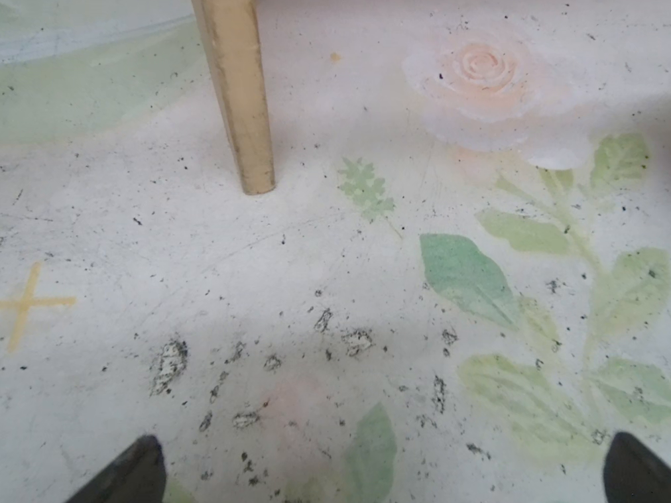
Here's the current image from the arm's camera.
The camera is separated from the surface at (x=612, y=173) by 8.7 in.
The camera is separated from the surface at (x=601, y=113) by 9.4 in.
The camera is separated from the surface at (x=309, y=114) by 9.0 in.
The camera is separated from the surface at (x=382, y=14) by 10.4 in.
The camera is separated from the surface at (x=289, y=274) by 7.6 in.
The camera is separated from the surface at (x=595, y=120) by 9.3 in.
